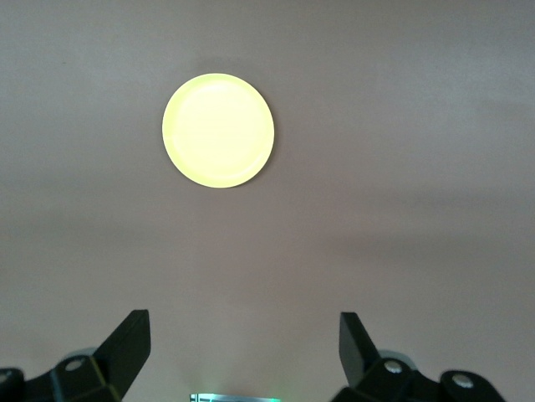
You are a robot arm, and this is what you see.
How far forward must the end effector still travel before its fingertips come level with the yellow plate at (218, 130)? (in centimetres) 39.9
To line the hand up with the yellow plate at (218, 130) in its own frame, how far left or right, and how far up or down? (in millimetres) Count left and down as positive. [71, -136]
